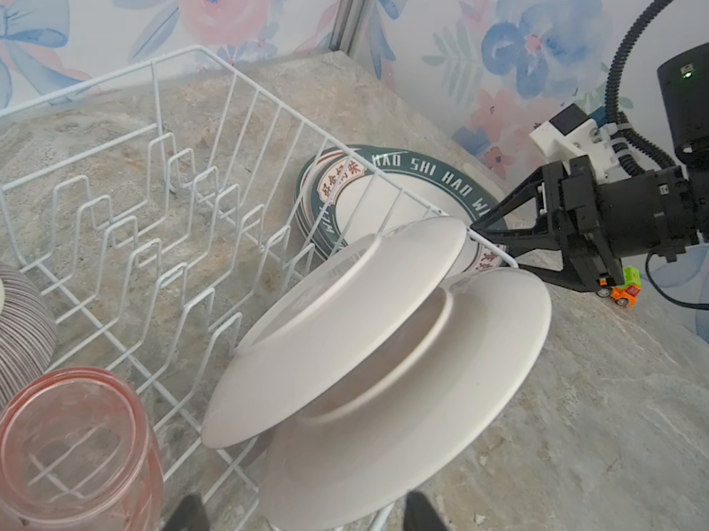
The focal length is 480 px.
Which border of the frame, left or right, lies nearest the pink tumbler @ (75, 474)?
Answer:
Left.
Scanning this image left to right, as in English, would you reach the pink tumbler @ (75, 474) before or after the centre?
Answer:
Before.
